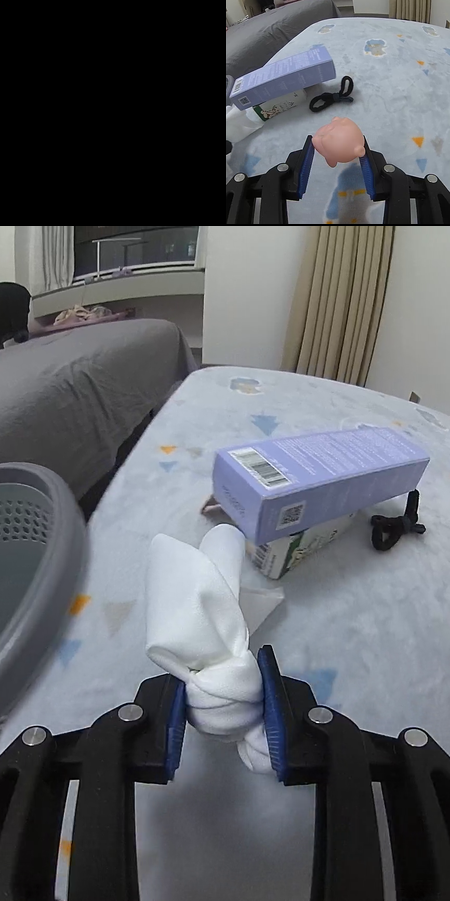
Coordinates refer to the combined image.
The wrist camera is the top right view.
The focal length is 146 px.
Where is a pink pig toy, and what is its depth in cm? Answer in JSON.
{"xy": [338, 142], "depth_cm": 9.3}
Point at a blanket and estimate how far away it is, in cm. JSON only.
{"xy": [441, 99], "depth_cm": 18.2}
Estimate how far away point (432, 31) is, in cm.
33.9
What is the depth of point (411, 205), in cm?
10.8
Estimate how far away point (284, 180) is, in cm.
7.1
